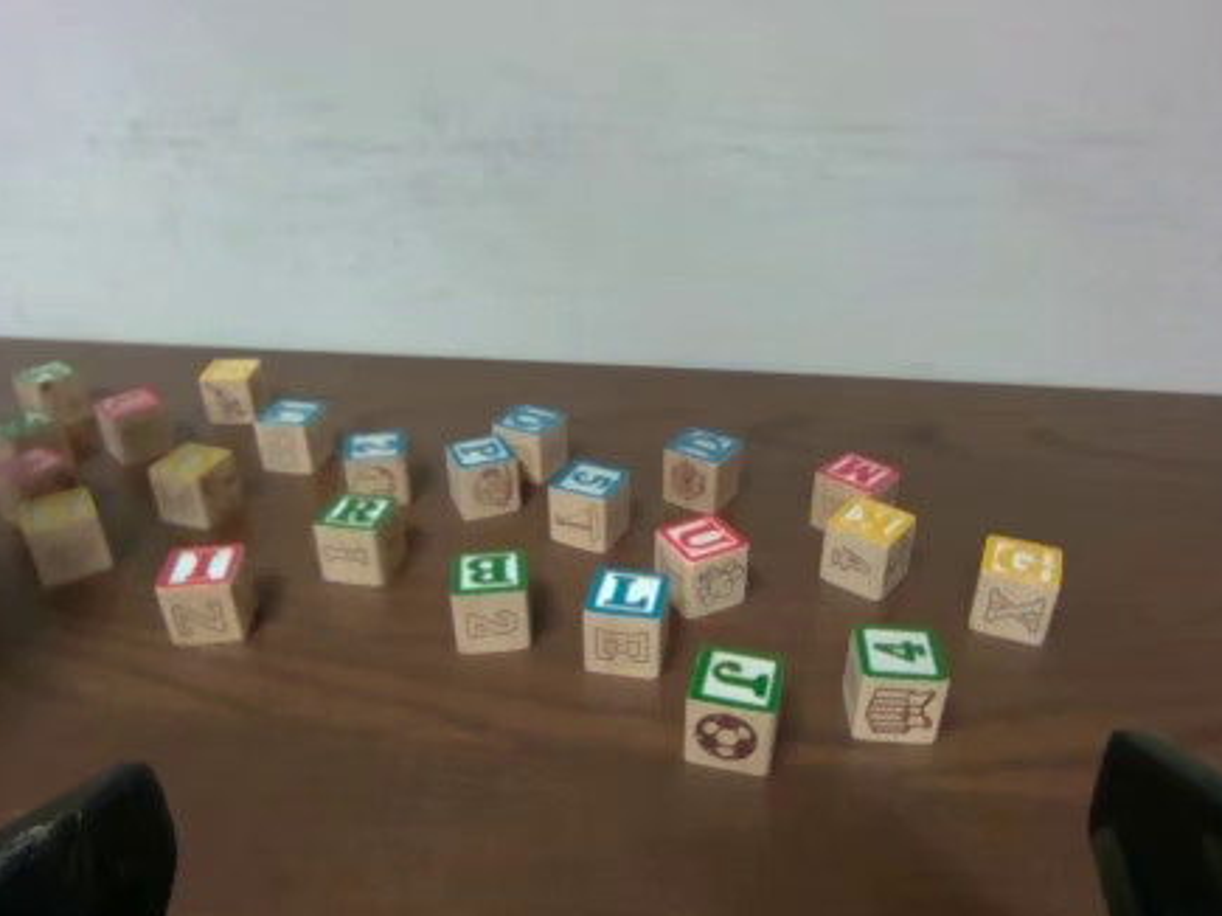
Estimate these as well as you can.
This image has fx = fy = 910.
Give me a length estimate for the cube near (740,675).
Answer: 4.1 cm
From this photo, how wide is the cube near (740,675)?
Answer: 2.9 cm
